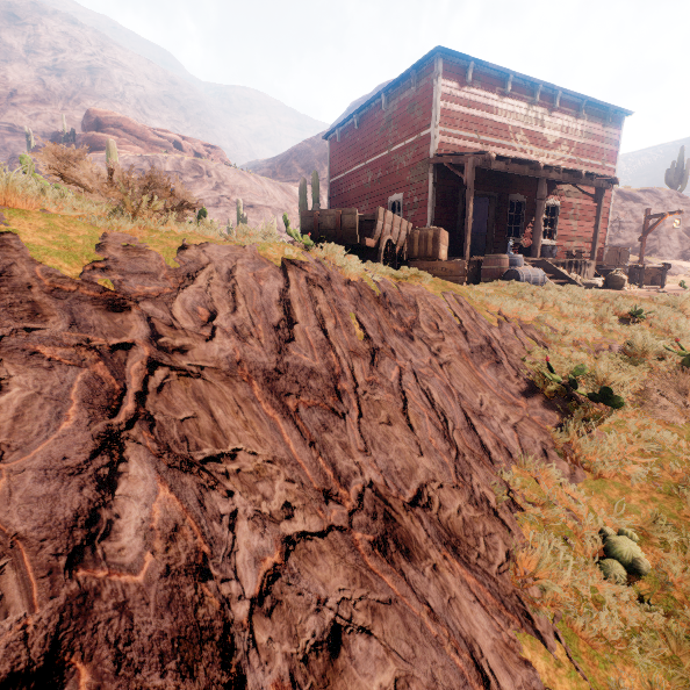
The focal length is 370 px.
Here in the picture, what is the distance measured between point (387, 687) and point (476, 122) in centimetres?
1484

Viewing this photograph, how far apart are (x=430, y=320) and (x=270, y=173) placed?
62403 mm

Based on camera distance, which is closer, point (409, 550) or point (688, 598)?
point (409, 550)

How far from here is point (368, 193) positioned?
15.7m

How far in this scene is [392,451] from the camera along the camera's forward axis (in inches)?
110

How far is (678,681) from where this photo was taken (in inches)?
80.9

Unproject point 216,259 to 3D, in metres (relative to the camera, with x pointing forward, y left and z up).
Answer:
(2.99, 1.04, 0.69)

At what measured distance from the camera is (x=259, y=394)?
87.7 inches

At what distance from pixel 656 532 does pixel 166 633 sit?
357 centimetres

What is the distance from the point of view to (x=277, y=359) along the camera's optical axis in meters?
2.52

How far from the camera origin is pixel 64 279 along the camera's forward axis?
1974 mm

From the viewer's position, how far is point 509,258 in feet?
34.7

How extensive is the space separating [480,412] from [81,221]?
12.8 ft

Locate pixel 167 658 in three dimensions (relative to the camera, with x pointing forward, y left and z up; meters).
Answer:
(0.94, 0.46, -0.81)

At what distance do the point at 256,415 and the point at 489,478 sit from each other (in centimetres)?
213

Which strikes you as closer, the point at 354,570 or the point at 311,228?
the point at 354,570

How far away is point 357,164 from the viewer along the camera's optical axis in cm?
1630

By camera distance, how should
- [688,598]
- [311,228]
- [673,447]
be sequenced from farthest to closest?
[311,228]
[673,447]
[688,598]

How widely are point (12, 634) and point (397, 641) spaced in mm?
1493

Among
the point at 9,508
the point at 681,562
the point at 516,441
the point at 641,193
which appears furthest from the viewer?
the point at 641,193

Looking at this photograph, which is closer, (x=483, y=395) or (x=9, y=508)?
(x=9, y=508)

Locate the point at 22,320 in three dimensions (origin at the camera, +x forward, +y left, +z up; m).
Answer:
(1.59, 1.41, 0.11)

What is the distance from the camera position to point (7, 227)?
7.18ft
